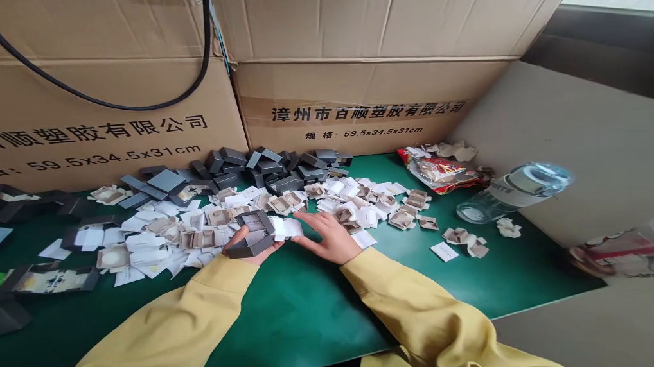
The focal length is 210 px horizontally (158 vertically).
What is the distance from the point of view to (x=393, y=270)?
12.25 inches

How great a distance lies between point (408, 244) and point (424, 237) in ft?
0.145

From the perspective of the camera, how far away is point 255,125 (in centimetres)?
44.5

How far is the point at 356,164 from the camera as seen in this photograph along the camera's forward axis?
2.332ft

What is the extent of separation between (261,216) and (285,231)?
0.063 m

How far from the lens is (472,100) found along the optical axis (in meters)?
0.560

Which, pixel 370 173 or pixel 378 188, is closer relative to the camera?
pixel 378 188

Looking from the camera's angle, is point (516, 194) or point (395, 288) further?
point (516, 194)

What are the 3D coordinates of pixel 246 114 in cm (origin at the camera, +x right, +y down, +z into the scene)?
(-16.8, -18.8, 42.2)

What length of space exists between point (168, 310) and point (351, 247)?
10.81 inches

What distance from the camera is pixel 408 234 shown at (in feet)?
1.483

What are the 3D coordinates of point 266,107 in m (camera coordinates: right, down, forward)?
(-0.123, -0.201, 0.416)

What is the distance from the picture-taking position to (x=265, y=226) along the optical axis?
297 millimetres

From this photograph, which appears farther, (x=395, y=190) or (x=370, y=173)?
(x=370, y=173)

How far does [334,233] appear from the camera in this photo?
326 mm

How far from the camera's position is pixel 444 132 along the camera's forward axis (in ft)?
2.182

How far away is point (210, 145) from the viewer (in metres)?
0.436

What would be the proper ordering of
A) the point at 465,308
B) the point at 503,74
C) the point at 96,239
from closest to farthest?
the point at 465,308 → the point at 96,239 → the point at 503,74

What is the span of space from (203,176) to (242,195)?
0.107 m

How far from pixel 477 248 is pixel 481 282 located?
0.269ft

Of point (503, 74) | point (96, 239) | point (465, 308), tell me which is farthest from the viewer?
point (503, 74)

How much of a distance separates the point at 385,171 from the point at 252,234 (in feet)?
1.587

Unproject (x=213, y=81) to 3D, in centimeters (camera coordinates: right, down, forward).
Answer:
(-18.3, -21.8, 32.8)
